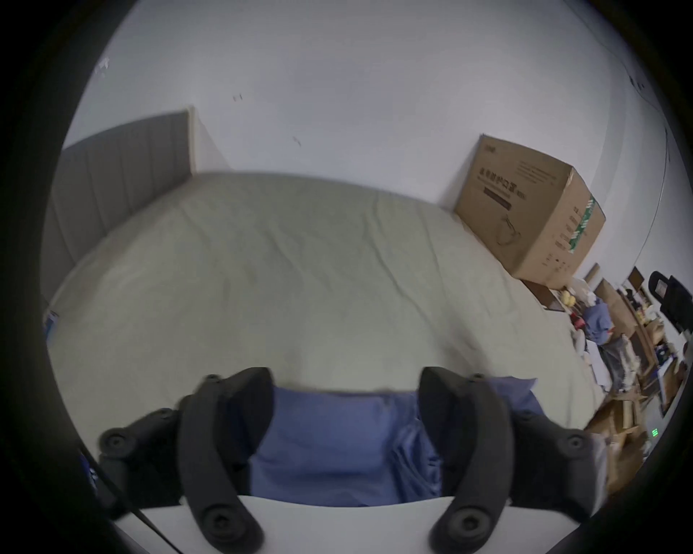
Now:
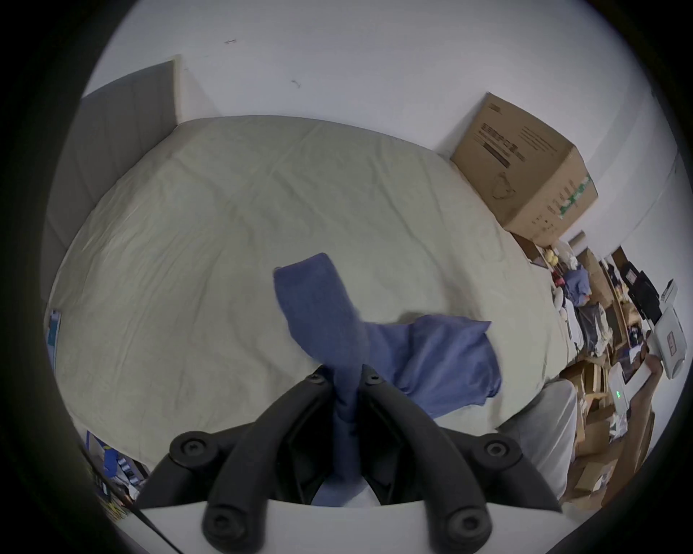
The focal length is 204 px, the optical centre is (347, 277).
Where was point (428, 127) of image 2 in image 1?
[427, 181]
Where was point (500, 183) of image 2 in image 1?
[503, 228]
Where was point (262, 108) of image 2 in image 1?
[268, 166]
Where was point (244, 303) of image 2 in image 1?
[205, 354]
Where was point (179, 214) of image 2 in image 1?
[169, 260]
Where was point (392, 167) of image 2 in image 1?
[388, 223]
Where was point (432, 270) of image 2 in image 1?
[423, 330]
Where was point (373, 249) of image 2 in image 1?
[353, 309]
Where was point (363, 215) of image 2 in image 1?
[347, 271]
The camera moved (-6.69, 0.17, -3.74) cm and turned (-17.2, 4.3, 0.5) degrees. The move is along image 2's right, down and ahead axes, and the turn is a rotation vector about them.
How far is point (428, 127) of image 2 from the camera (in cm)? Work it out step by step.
In image 1: (427, 181)
Lens distortion: too large to triangulate
Depth by eye: about 83.9 cm
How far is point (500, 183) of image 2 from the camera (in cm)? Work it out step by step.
In image 1: (503, 228)
Lens distortion: too large to triangulate
Depth by eye: about 67.5 cm
